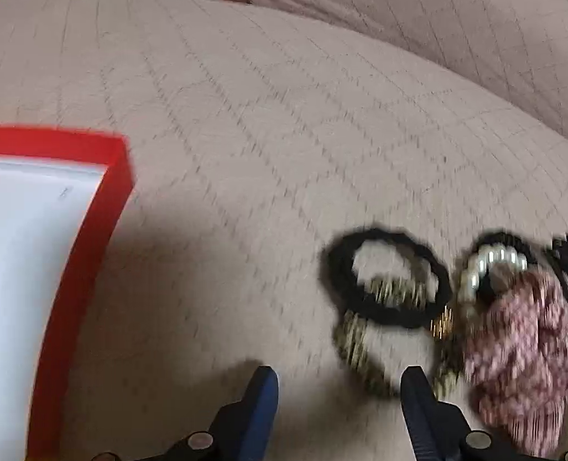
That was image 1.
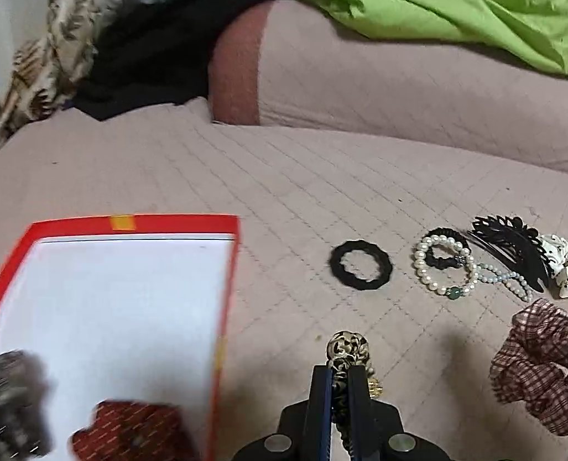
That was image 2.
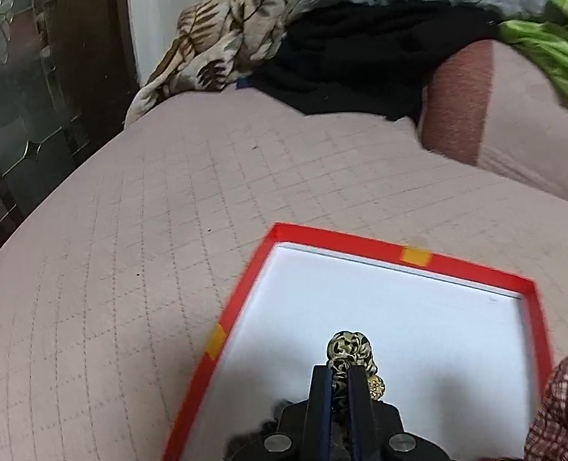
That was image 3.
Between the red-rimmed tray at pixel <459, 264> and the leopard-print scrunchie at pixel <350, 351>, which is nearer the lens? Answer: the leopard-print scrunchie
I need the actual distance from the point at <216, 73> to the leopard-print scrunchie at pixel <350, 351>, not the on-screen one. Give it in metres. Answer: 0.646 m
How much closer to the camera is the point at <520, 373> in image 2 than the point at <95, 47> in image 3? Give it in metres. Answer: 0.629 m
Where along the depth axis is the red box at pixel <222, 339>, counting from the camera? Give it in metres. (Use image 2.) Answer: 0.251 m
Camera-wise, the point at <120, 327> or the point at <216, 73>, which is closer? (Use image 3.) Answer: the point at <120, 327>
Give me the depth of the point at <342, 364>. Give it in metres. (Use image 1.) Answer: 0.128 m
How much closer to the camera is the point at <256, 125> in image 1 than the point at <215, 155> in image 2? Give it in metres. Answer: 0.276 m
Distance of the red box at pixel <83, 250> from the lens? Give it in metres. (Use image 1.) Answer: 0.112 m
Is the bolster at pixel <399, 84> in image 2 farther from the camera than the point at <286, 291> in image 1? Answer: yes
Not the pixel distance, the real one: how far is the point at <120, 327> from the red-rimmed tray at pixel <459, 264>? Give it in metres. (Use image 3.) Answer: 0.321 m
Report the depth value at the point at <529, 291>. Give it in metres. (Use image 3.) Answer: 0.265 m
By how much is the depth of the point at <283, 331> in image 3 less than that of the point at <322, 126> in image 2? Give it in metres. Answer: 0.295 m
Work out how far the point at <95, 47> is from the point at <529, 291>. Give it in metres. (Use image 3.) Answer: 1.123 m
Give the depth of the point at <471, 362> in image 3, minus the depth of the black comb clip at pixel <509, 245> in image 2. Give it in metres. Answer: -0.077 m
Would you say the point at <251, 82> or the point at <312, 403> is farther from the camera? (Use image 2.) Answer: the point at <251, 82>
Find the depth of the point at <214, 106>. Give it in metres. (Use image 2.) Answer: 0.587 m
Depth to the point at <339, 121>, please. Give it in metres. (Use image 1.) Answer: 0.207 m
